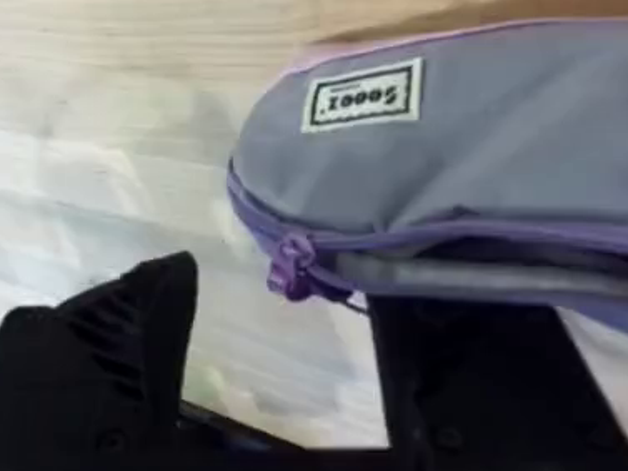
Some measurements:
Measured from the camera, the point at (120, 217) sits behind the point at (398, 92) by 17.9 centimetres.
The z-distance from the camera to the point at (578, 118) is 15.5 centimetres.
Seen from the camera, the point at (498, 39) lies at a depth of 17.8 centimetres.
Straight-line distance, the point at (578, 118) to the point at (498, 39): 3.8 centimetres.
